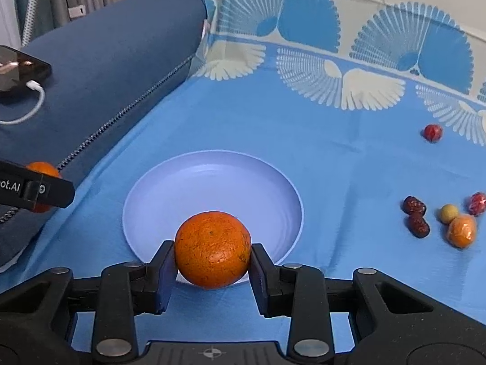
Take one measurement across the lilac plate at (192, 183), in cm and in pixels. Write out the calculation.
Physical size ≈ 20.0 cm
Opposite edges: (124, 205), (302, 207)
Size in the image = √((302 − 124)² + (207 − 205)²) = 178 px
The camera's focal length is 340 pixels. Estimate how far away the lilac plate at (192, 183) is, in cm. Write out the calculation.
Depth = focal length × physical size ÷ size in the image = 340 × 20.0 ÷ 178 = 38.2 cm
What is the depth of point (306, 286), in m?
0.084
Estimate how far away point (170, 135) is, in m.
0.509
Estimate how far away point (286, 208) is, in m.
0.373
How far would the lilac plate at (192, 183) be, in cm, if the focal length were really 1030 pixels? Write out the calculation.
Depth = focal length × physical size ÷ size in the image = 1030 × 20.0 ÷ 178 = 115.7 cm
